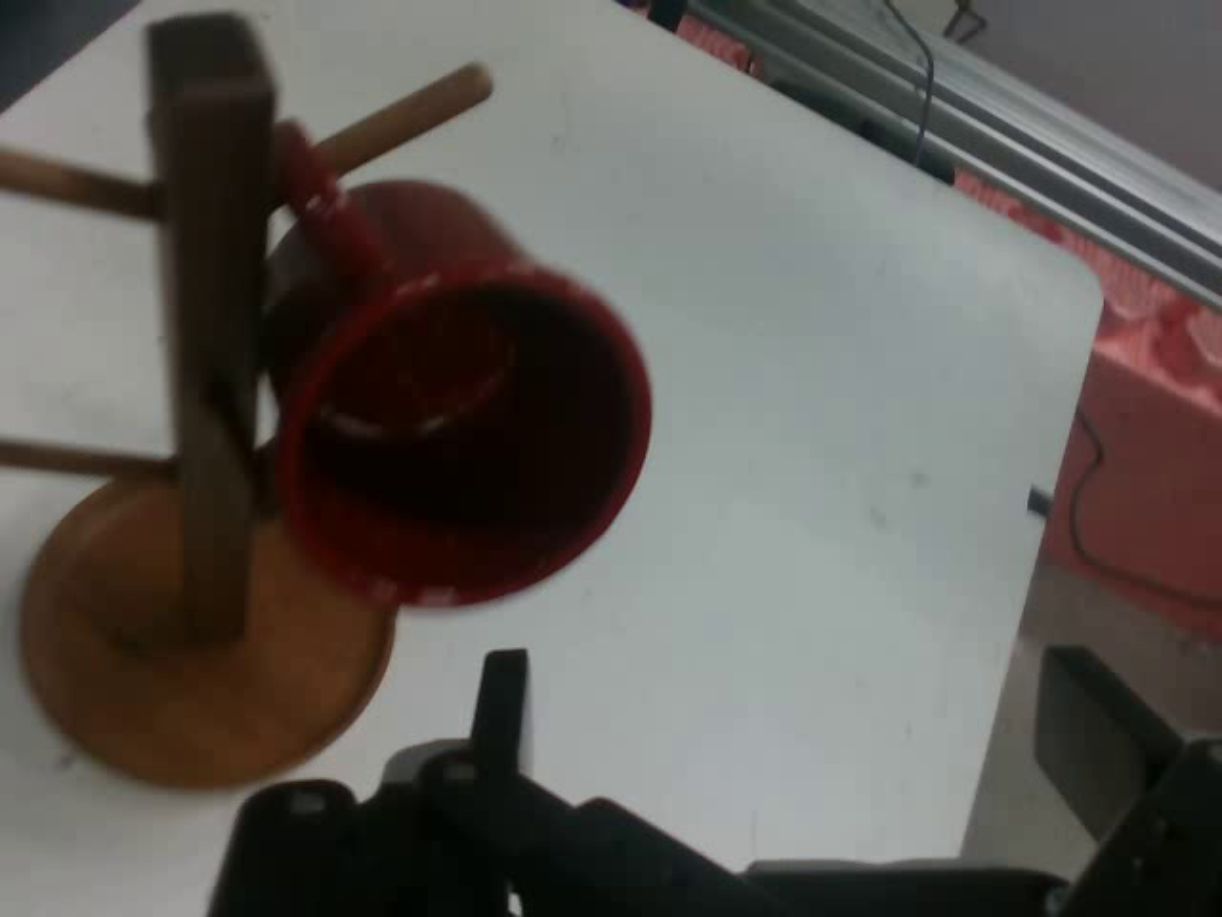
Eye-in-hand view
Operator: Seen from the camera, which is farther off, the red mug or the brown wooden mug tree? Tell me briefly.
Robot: Farther: the brown wooden mug tree
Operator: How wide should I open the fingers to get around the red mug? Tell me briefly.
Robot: Around 0.105 m, I'd say.
